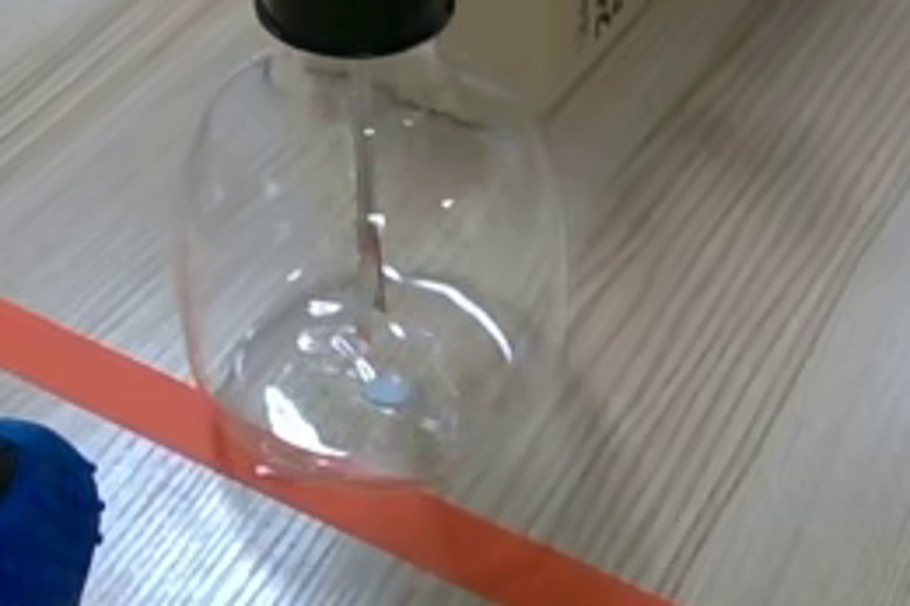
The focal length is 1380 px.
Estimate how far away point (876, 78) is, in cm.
45.8
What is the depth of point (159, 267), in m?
0.391
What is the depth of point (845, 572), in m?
0.333
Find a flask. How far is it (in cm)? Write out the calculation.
Pixel: (372, 211)
Endpoints: (201, 122), (533, 122)
Size in pixels = 533 − 201 = 332 px
Physical size ≈ 7.4 cm
Depth = focal length × physical size / size in pixels = 1380 × 7.4 / 332 = 30.8 cm
